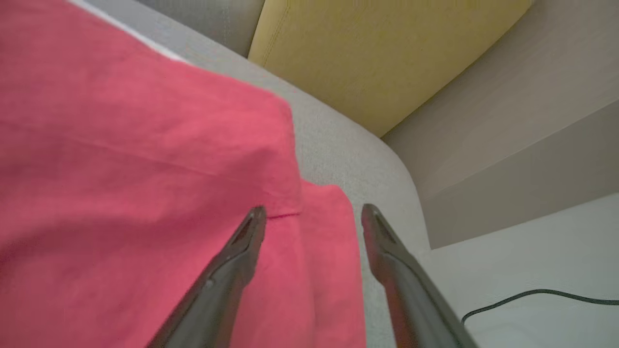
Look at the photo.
Query: Is it more than 20 cm from the camera to the spot at (407, 59)?
a: No b: Yes
Result: b
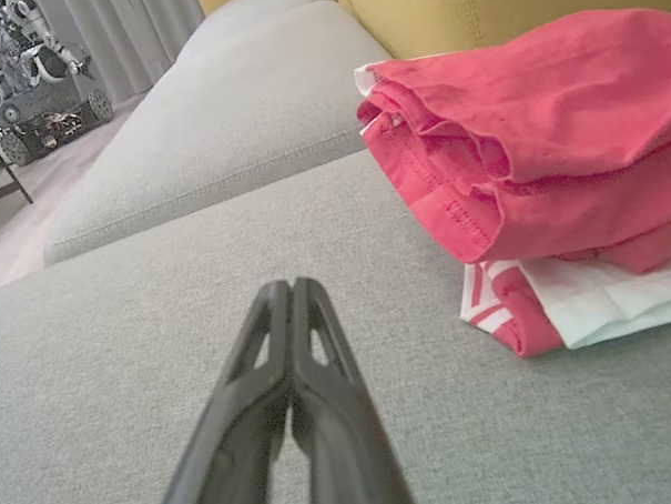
Query: Is it more than 140 cm from the camera to the spot at (265, 133)?
a: Yes b: No
Result: b
